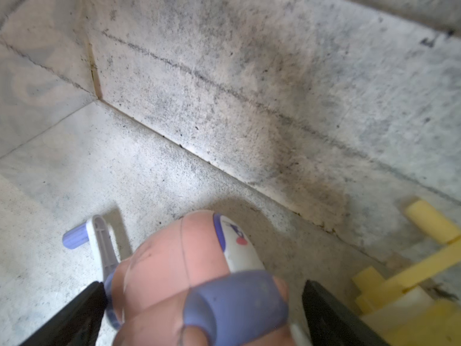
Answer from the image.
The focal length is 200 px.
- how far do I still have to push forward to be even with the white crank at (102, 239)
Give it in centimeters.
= 2.7
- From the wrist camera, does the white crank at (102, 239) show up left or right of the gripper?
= left
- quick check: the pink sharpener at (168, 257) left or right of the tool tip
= left
